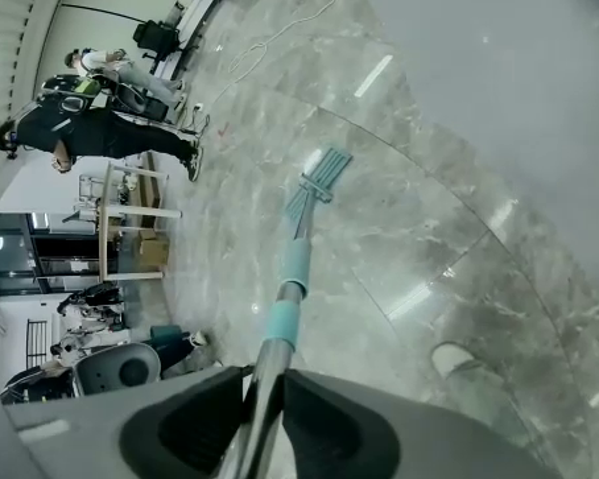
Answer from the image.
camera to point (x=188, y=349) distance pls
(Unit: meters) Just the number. 1.48
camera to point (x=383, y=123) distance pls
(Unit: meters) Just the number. 0.68
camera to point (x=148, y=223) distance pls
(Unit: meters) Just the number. 2.30
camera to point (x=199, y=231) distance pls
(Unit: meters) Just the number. 1.49
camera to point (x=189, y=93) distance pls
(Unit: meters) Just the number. 2.10
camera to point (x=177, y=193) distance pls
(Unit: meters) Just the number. 1.93
